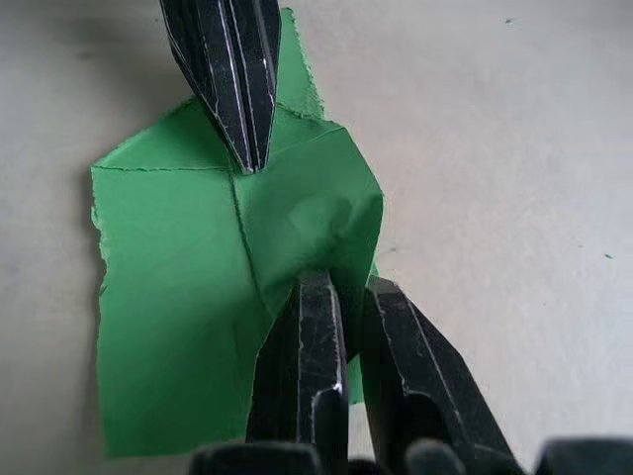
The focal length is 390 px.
[INFO] the point at [497, 262] camera range: 0.116 meters
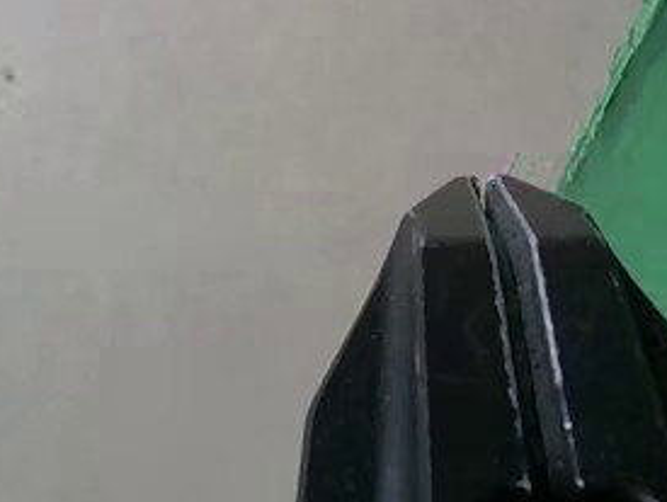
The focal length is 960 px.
[INFO] the point at [311, 219] camera range: 0.126 meters
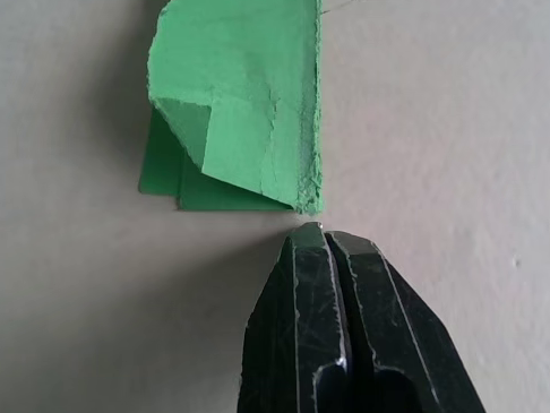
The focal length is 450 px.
[INFO] the point at [99, 70] camera range: 0.107 meters
